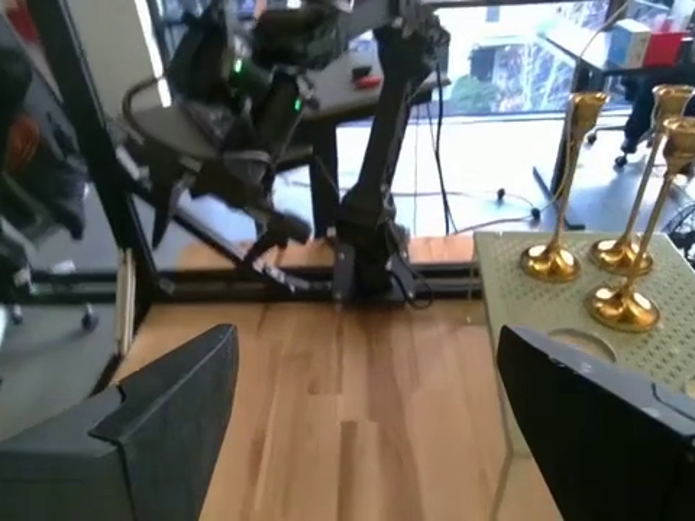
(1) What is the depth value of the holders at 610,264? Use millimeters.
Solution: 537 millimeters
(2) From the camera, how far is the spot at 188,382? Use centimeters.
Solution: 7.6 centimeters
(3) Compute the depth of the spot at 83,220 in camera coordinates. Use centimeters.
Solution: 179.6 centimeters
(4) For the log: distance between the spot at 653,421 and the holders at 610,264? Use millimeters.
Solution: 537 millimeters
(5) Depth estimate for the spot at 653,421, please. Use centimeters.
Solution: 6.5 centimeters
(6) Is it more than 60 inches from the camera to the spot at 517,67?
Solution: Yes
